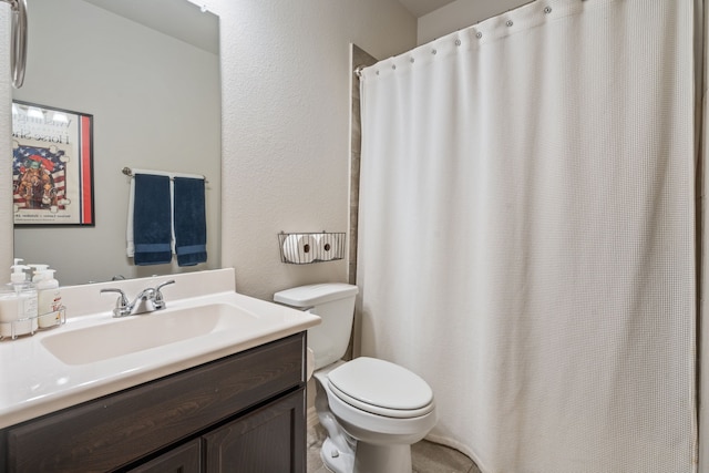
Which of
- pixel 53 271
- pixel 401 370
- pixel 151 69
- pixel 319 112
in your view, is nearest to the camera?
pixel 53 271

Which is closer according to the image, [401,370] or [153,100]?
[153,100]

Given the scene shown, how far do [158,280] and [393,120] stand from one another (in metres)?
1.34

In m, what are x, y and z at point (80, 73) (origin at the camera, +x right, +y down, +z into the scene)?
(-0.83, -0.49, 0.98)

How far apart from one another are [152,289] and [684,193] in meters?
1.76

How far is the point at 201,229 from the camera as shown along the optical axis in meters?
1.27

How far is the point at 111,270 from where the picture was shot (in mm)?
1058

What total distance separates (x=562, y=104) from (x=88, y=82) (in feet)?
5.38

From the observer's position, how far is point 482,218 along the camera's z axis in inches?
56.5

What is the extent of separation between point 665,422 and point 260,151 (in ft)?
5.92

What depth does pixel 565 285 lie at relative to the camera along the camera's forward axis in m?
1.28

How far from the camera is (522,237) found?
1357mm

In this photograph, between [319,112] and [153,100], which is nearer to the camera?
[153,100]

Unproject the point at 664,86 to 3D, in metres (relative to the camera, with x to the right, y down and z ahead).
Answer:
(1.04, -0.50, 1.09)

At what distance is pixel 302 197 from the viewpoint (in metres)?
1.61

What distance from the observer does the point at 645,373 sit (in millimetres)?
1143

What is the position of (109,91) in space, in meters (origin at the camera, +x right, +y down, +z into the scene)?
(-0.78, -0.46, 1.04)

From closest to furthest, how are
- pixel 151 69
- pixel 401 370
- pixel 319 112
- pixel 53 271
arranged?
pixel 53 271, pixel 151 69, pixel 401 370, pixel 319 112

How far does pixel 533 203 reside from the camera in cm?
134

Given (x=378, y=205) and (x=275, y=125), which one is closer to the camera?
(x=275, y=125)

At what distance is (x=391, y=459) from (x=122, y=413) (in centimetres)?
99

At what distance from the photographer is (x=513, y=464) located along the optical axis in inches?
55.0

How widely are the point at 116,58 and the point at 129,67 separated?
37 millimetres
